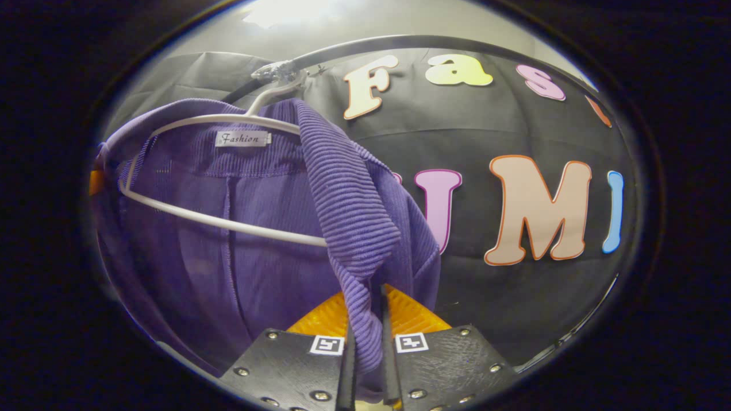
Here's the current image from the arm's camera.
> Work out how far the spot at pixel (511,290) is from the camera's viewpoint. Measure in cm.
28
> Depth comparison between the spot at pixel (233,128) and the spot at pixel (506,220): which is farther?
spot at pixel (506,220)
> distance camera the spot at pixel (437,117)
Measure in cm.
40
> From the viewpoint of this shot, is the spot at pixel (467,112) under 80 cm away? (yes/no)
yes
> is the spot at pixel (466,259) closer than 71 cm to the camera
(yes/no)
yes
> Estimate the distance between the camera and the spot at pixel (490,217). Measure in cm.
33
